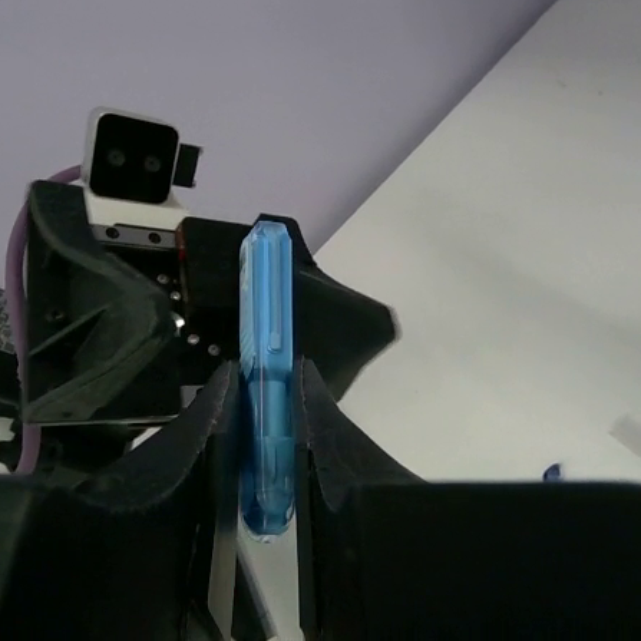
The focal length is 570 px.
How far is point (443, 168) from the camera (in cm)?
66.9
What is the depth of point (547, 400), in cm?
41.7
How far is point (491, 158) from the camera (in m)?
0.623
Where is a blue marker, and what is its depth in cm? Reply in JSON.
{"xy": [267, 324], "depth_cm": 14.2}
